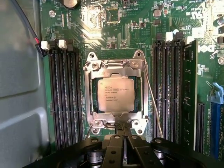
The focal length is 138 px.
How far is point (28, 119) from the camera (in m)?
0.152
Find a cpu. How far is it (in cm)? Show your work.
Location: (115, 95)
Opposite edges: (97, 93), (134, 93)
Span in the image = 134 - 97 = 37 px
Physical span ~ 4.3 cm
Distance = focal length * physical span / span in the image = 138 * 4.3 / 37 = 16.0 cm
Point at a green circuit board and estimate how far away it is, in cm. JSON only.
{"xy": [105, 42], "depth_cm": 16.6}
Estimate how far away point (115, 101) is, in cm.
16.3
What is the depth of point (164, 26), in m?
0.158
